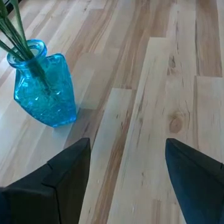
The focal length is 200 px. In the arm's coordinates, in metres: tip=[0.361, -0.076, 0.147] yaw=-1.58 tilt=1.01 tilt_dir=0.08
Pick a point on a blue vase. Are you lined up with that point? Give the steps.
Blue vase: at (43, 87)
Going straight down, the gripper lands at: (141, 212)
Gap right in the picture: about -0.107 m
Gap up in the picture: about 0.128 m
Picture right, in the arm's axes = (cos(yaw), sin(yaw)) = (cos(-1.58), sin(-1.58)) = (-0.009, -1.000)
Picture up, in the arm's axes = (-sin(yaw), cos(yaw)) = (1.000, -0.009)
Move = gap right * picture right + gap up * picture up = -0.107 * (-0.009, -1.000) + 0.128 * (1.000, -0.009) = (0.129, 0.106) m
Target = tip + move = (0.361, -0.076) + (0.129, 0.106) = (0.490, 0.030) m
Length of the move = sqrt(0.129^2 + 0.106^2) = 0.167 m
Lined up (within 0.02 m)? 0.167 >= 0.02, so no
